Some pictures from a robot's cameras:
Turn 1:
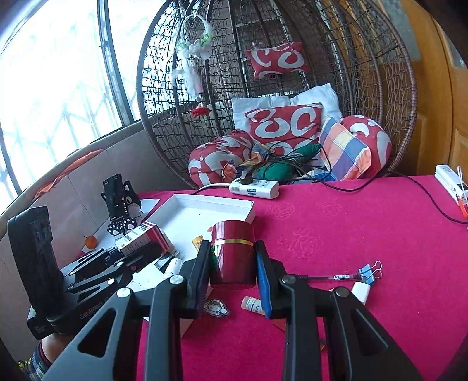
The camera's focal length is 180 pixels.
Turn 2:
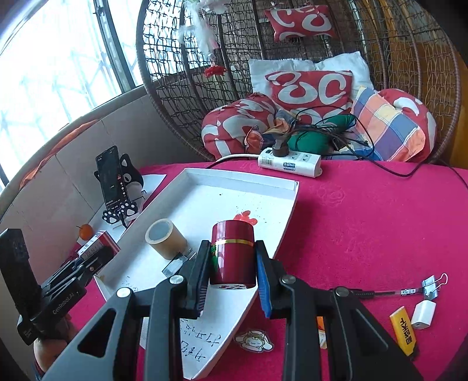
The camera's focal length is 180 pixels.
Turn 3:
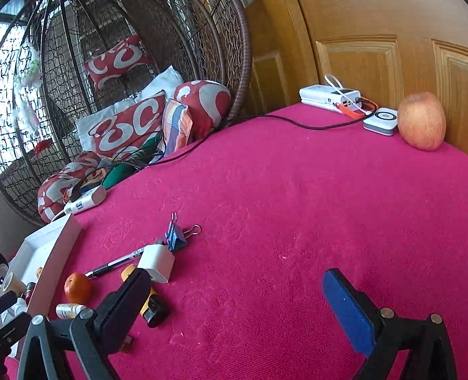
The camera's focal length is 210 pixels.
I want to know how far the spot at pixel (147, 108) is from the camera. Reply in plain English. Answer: The distance between the lens and the spot at pixel (147, 108) is 778mm.
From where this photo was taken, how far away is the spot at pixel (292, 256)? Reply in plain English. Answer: The estimated depth of the spot at pixel (292, 256) from the camera is 159mm.
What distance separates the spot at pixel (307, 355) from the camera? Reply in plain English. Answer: The spot at pixel (307, 355) lies at roughly 93mm from the camera.
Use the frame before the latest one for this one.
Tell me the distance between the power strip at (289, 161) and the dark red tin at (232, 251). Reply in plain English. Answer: The power strip at (289, 161) and the dark red tin at (232, 251) are 273mm apart.
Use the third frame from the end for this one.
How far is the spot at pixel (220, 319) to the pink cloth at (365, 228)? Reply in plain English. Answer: The distance from the spot at pixel (220, 319) to the pink cloth at (365, 228) is 304mm.
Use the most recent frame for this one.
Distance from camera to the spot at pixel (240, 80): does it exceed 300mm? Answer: yes
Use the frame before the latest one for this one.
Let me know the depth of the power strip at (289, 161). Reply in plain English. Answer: The power strip at (289, 161) has a depth from the camera of 329mm.
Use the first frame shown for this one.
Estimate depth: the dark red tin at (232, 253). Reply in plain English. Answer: The camera depth at the dark red tin at (232, 253) is 101mm.
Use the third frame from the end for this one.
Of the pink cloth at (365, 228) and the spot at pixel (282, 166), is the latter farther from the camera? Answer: yes
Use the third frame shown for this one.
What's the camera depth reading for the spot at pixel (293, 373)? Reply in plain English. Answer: The distance from the camera to the spot at pixel (293, 373) is 85mm.
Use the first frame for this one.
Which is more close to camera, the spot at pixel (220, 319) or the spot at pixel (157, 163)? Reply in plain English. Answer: Out of the spot at pixel (220, 319) and the spot at pixel (157, 163), closest to the camera is the spot at pixel (220, 319).
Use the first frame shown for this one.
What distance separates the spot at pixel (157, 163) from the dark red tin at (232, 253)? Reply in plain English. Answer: Between the spot at pixel (157, 163) and the dark red tin at (232, 253), the distance is 834mm.
